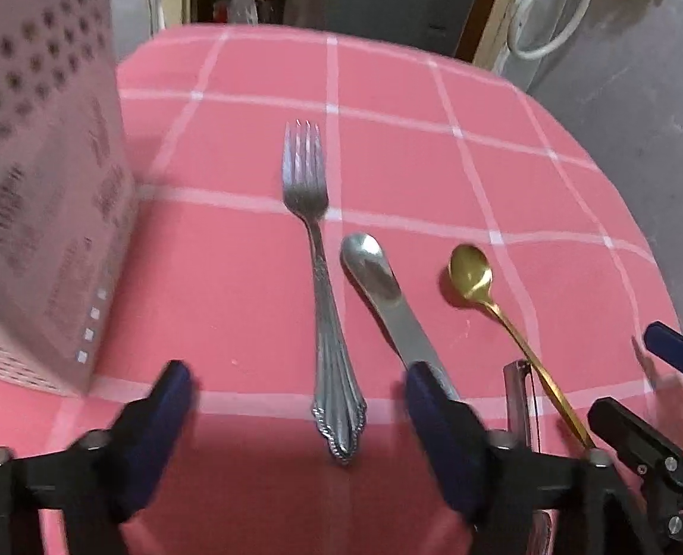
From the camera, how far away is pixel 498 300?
18.1 cm

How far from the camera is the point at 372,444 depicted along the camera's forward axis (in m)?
0.124

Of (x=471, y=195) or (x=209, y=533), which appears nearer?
(x=209, y=533)

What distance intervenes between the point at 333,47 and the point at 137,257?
264 millimetres

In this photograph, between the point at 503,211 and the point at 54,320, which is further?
the point at 503,211

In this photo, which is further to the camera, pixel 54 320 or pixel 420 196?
pixel 420 196

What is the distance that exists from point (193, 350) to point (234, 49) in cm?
26.9

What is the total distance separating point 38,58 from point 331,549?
6.69 inches

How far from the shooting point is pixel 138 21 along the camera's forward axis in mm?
487

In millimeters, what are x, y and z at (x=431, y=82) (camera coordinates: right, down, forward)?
(87, -177, 297)

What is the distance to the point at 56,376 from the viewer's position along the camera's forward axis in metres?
0.091

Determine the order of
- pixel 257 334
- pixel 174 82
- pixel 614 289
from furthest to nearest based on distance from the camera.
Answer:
pixel 174 82 → pixel 614 289 → pixel 257 334

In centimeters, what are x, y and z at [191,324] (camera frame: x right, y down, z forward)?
(-6.1, 1.9, 14.0)

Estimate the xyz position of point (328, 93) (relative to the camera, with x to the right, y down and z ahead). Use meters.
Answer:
(-0.007, -0.142, 0.258)

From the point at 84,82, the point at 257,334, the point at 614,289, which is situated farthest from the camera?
the point at 614,289

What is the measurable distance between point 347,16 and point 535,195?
0.967 metres

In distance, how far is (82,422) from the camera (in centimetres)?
10.4

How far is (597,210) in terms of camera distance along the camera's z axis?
247mm

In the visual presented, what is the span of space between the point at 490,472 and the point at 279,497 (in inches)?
2.85

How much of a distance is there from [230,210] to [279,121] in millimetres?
90

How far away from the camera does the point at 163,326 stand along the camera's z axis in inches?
5.36

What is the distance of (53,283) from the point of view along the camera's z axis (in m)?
0.086

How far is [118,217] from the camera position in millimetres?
136
